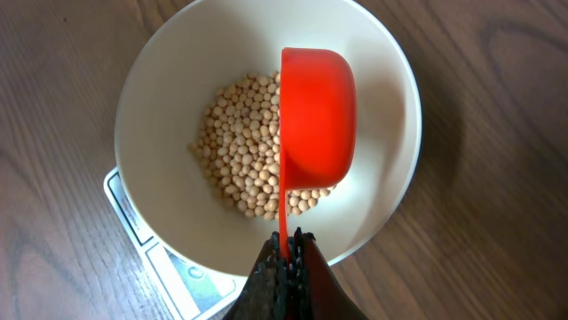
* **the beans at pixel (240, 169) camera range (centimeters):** 21.0
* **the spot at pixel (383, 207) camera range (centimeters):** 14.3
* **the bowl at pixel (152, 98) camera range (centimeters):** 18.0
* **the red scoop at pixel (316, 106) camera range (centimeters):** 10.3
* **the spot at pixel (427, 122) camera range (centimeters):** 24.3
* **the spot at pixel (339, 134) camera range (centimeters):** 10.5
